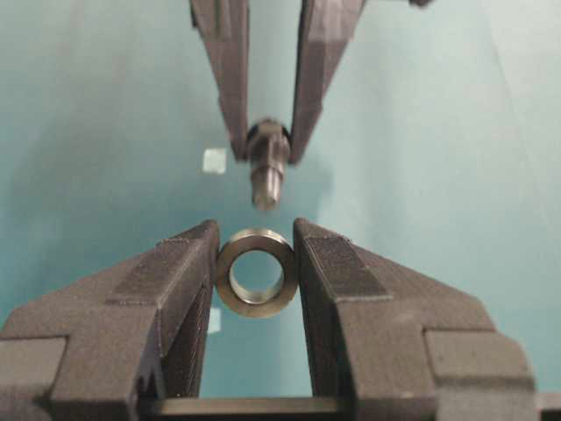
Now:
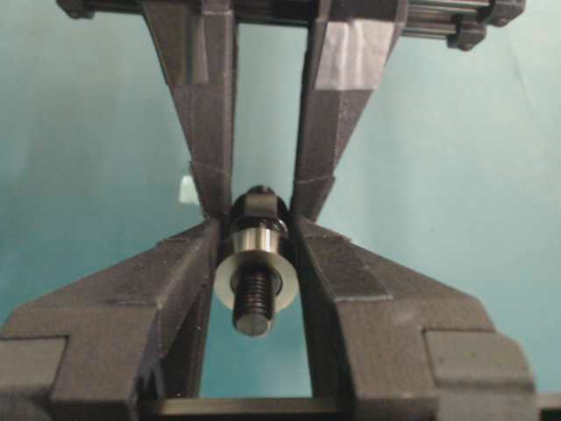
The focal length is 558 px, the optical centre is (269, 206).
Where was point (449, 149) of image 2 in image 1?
[432, 118]
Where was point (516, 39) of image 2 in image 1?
[493, 27]
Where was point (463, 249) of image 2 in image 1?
[444, 199]
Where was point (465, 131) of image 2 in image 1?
[447, 103]
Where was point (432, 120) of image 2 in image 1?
[417, 95]
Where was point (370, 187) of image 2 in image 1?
[363, 149]
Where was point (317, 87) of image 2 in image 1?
[309, 40]
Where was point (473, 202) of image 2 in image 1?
[453, 161]
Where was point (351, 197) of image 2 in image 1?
[346, 158]
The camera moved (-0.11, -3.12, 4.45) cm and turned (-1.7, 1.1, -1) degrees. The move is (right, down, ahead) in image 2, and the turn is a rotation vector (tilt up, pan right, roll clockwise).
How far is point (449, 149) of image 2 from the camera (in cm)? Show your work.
Match in image 1: (432, 118)
Lens distortion: small
Corrected for the turn = (432, 118) rotated by (1.7, -1.1, 1) degrees = (423, 104)
Disparity in y = 104 − 149 = -45 px
Pixels from centre = 104 − 206 = -102 px
Depth = (focal length × move down − pixels from centre × move ahead) ÷ disparity = (558 × (-3.12) − (-102) × 4.45) ÷ (-45) = (-1740.96 − (-453.9)) ÷ (-45) = -1287.06 ÷ (-45) = 28.6 cm
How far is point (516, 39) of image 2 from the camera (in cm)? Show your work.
Match in image 1: (493, 27)
Lens distortion: small
Corrected for the turn = (493, 27) rotated by (1.7, -1.1, 1) degrees = (486, 14)
Disparity in x = 486 − 516 = -30 px
Pixels from centre = 486 − 269 = 217 px
Depth = (focal length × move right − pixels from centre × move ahead) ÷ disparity = (558 × (-0.11) − 217 × 4.45) ÷ (-30) = (-61.38 − 965.65) ÷ (-30) = -1027.03 ÷ (-30) = 34.2 cm
